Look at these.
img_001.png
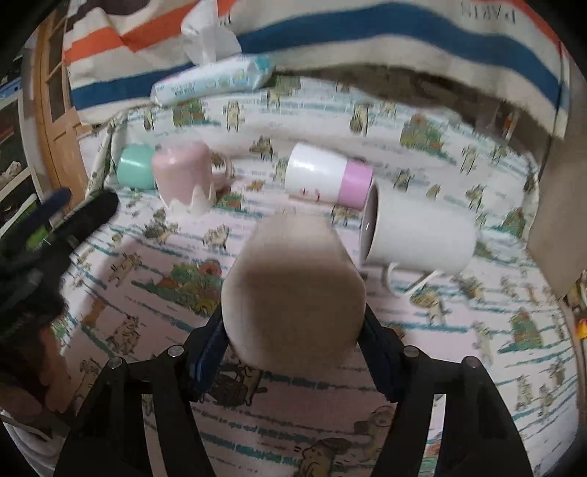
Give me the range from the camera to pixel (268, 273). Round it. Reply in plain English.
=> From the lens, pixel (268, 273) is about 9 cm away.
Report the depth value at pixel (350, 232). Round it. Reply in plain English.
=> From where the picture was taken, pixel (350, 232) is about 27 cm away.
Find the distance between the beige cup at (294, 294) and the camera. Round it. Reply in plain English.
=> The beige cup at (294, 294) is at a depth of 9 cm.
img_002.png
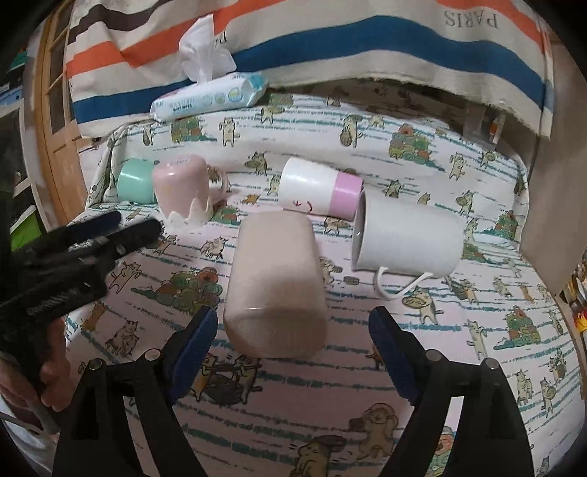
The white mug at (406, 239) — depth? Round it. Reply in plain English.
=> The camera depth at the white mug at (406, 239) is 19 cm.
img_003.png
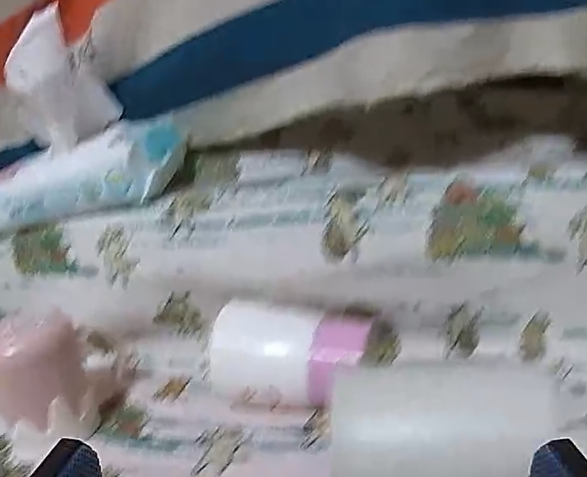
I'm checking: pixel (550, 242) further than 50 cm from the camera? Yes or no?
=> No
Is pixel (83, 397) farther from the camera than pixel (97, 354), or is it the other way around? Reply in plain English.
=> Of pixel (83, 397) and pixel (97, 354), the one sitting further away is pixel (97, 354).
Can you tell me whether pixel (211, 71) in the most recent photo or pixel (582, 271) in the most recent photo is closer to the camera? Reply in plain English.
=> Between pixel (211, 71) in the most recent photo and pixel (582, 271) in the most recent photo, the one more in the foreground is pixel (582, 271) in the most recent photo.
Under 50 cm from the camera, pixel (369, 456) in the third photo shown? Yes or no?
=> Yes
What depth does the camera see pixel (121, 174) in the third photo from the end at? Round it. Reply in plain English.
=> The camera depth at pixel (121, 174) in the third photo from the end is 32 cm.
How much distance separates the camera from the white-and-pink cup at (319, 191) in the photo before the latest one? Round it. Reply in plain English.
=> The white-and-pink cup at (319, 191) in the photo before the latest one sits 29 cm from the camera.
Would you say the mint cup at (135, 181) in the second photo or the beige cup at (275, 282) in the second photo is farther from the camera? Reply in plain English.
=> Of the mint cup at (135, 181) in the second photo and the beige cup at (275, 282) in the second photo, the camera is farther from the mint cup.
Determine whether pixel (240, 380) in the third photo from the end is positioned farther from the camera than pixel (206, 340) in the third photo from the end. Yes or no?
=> Yes
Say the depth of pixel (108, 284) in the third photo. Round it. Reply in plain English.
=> By my estimate, pixel (108, 284) in the third photo is 44 cm from the camera.
